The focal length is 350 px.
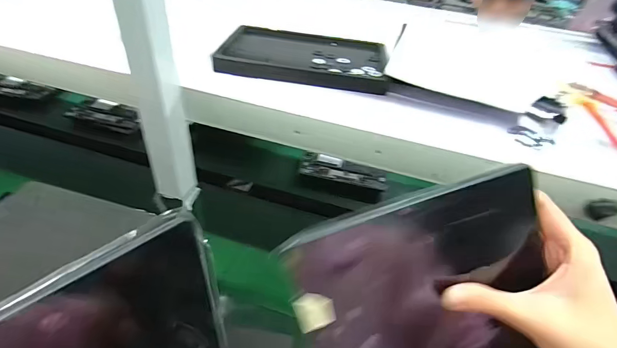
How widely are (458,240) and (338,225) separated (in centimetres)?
34.1

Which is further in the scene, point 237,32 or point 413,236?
point 237,32

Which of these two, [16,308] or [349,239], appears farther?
[349,239]

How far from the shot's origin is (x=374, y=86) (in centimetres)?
49.2

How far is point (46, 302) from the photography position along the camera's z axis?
48.9 centimetres

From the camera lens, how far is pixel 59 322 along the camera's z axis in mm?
501

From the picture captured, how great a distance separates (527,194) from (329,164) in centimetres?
71.7

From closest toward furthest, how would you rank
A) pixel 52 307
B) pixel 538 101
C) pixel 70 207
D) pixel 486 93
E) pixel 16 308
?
pixel 16 308, pixel 538 101, pixel 486 93, pixel 52 307, pixel 70 207

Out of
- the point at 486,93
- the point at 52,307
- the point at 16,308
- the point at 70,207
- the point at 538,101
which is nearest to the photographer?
the point at 16,308

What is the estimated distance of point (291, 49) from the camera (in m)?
0.549

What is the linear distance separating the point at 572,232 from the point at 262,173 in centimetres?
97.1

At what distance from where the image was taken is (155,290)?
608mm

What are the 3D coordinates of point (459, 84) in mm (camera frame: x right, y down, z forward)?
(203, -120, 469)

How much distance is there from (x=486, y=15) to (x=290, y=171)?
0.955m

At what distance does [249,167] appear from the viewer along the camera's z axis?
113.5cm

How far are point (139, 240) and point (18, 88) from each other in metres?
1.517

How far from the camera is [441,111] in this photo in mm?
469

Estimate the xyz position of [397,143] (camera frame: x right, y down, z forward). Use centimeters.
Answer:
(11.2, -3.8, 44.3)

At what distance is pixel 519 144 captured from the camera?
0.434 m

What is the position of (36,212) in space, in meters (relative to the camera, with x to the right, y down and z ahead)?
(-0.421, 0.059, 0.541)

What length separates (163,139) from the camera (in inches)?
17.86

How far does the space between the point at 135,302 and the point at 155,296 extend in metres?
0.032

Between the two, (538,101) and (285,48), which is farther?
(285,48)
